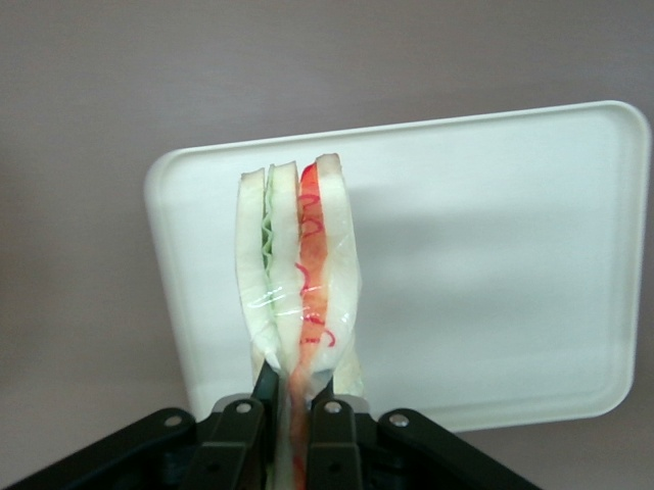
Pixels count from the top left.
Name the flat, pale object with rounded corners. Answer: A white tray
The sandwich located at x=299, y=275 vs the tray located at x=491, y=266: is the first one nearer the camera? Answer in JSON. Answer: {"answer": true}
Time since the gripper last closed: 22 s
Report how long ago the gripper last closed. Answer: 22 s
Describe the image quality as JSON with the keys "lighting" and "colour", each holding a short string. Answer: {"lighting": "dim and even", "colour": "muted"}
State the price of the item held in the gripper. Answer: The photo doesn't show its price, so I can't tell.
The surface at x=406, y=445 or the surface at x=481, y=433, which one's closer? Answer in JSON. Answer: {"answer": "surface at x=406, y=445"}
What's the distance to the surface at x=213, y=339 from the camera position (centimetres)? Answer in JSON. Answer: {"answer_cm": 33.8}
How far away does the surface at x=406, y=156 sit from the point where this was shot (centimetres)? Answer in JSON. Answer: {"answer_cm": 30.6}
